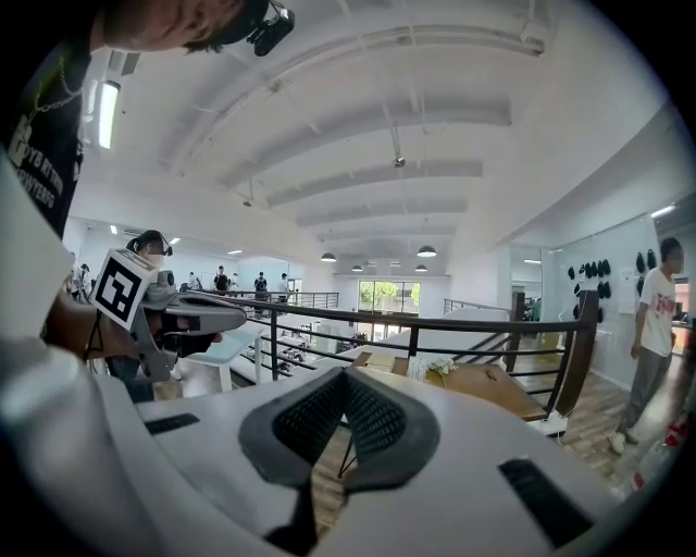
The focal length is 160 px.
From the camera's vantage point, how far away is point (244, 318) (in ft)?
0.666

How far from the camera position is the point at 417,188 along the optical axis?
3.590 meters

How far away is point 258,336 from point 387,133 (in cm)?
345.6

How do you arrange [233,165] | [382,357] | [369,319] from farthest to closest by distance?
[233,165] > [369,319] > [382,357]

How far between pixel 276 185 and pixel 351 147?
2.240 m

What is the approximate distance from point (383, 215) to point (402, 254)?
2433mm

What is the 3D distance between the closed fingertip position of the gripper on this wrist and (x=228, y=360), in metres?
1.131

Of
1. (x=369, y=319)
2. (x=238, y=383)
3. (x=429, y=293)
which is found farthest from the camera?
(x=429, y=293)

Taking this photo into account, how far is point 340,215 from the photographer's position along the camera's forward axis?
512.6 centimetres

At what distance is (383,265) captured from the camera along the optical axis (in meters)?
6.908

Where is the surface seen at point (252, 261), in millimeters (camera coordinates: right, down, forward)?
(-3691, -889, 5837)

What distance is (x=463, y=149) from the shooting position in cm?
212.8

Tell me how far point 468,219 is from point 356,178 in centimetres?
321.8

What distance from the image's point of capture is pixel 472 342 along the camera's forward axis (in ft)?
6.861

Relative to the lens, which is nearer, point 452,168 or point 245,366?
point 245,366

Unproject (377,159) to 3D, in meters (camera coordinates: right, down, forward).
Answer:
(0.593, -2.510, 2.814)

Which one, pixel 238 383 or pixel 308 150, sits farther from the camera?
pixel 308 150

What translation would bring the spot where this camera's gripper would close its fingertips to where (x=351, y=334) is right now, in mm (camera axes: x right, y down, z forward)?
(201, 2696, 8740)

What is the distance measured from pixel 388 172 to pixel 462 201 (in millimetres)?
2439

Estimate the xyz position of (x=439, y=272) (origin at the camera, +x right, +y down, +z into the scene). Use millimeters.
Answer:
(3856, -508, 6414)

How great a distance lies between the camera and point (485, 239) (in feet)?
9.718

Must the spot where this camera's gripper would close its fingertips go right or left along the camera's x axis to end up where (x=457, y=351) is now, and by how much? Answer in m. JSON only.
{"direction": "right", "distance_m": 0.800}

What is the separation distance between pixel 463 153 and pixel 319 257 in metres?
5.668

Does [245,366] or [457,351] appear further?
[245,366]

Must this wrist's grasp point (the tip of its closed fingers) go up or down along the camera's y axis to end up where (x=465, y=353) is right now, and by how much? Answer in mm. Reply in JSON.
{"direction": "down", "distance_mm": 444}

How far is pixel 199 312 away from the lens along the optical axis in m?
0.154

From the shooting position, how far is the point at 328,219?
17.274ft
